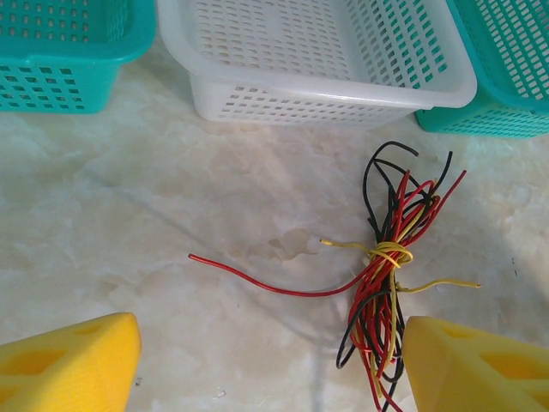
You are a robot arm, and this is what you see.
Measured from the camera, the surface at (177, 154) is 29 cm away.
The direct distance between the surface at (117, 176) and the surface at (406, 90) works out to 23 cm.
Looking through the camera, the surface at (134, 52) is about 19 cm away.
The estimated depth of the surface at (406, 90) from the camera is 25 cm.
